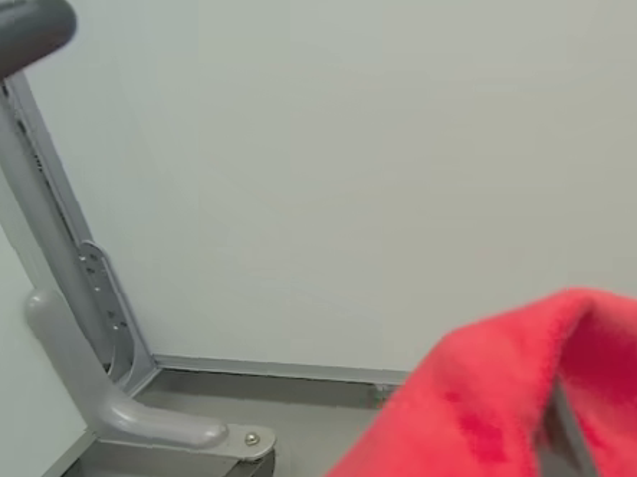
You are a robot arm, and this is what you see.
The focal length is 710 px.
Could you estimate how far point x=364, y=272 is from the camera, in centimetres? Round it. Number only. 74
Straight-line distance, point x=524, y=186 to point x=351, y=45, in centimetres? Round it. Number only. 19
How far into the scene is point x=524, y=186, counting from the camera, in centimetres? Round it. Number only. 62
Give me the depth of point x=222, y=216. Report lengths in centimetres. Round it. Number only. 78
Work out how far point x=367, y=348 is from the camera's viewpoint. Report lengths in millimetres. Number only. 790
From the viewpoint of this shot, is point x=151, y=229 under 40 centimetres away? no
